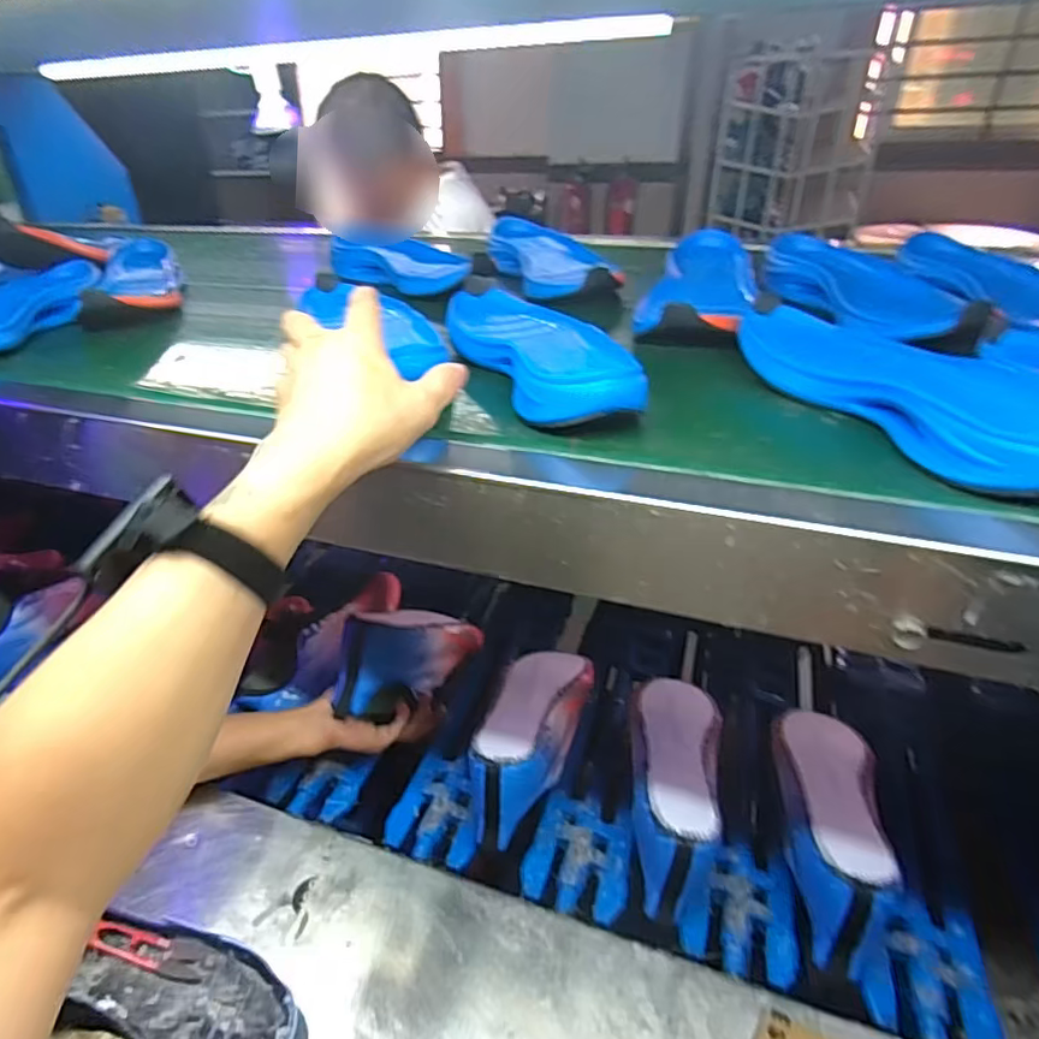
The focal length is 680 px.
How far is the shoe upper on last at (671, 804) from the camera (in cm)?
64.0
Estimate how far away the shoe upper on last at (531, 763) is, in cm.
71.5
